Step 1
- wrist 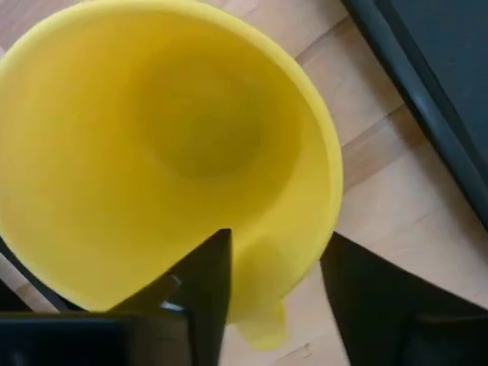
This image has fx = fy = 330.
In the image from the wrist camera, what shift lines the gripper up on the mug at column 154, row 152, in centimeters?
left 5.5; up 1.6

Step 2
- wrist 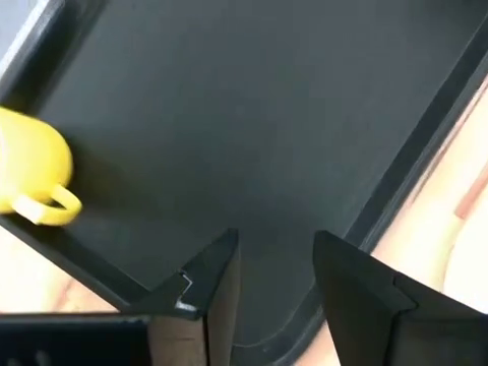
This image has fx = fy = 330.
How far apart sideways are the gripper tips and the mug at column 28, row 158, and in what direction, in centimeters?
left 18.0

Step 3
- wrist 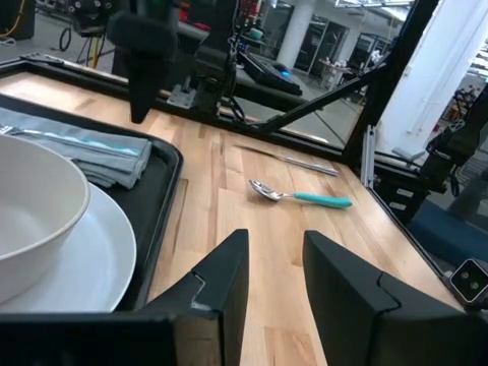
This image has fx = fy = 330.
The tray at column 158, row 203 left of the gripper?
yes

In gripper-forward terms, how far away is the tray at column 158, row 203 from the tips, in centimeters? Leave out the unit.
26.0

